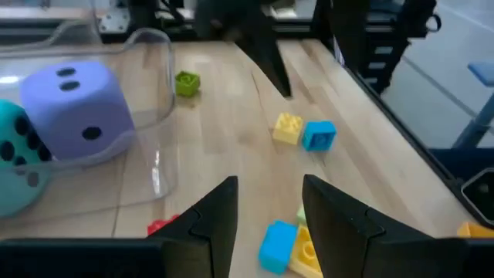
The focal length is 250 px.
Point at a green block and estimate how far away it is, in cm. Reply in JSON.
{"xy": [187, 80], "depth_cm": 36.5}
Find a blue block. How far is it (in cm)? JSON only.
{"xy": [275, 252], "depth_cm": 19.4}
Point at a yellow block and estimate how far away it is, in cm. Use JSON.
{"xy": [287, 130], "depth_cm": 31.0}
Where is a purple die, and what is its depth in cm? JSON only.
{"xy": [74, 103], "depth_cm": 22.4}
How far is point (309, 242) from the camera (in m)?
0.212
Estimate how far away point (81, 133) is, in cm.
24.0
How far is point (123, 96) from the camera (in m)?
0.259
